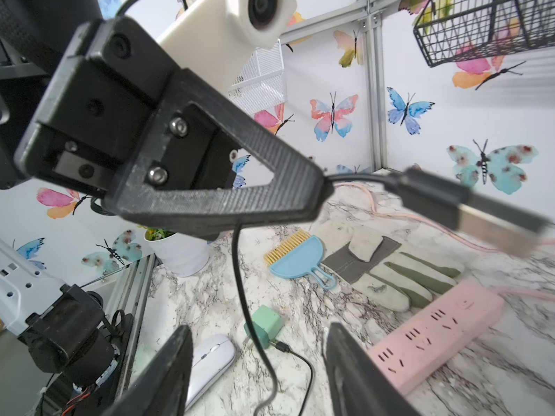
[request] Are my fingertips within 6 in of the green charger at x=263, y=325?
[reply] no
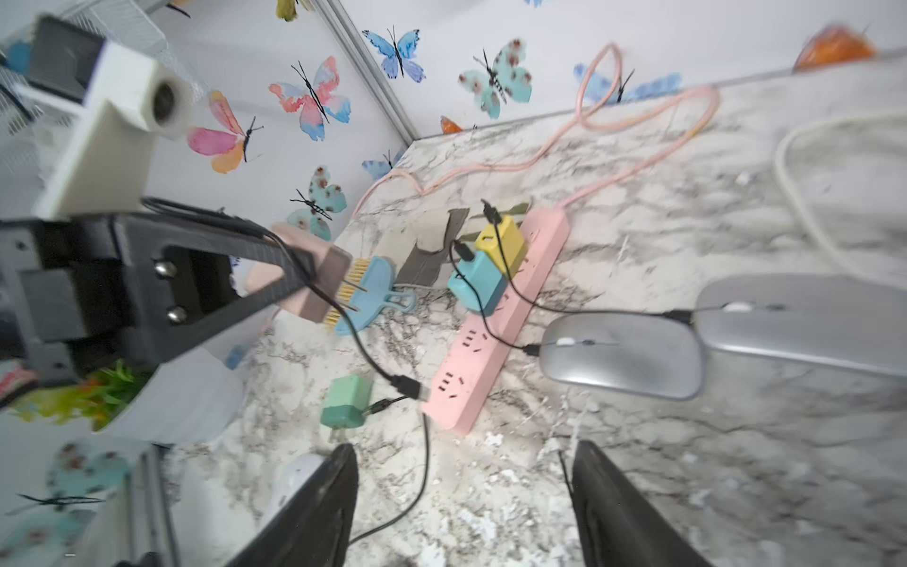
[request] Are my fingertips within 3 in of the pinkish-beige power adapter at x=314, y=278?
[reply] no
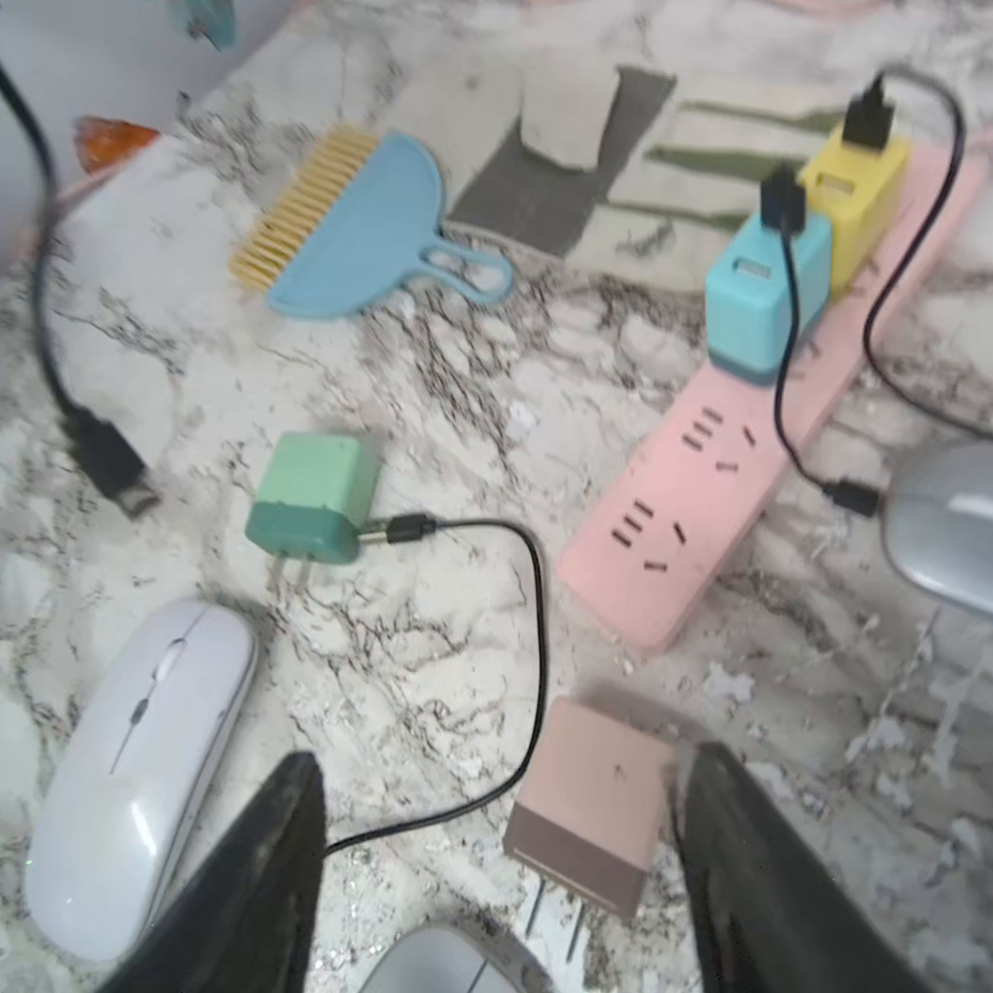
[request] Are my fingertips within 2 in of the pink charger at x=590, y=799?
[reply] no
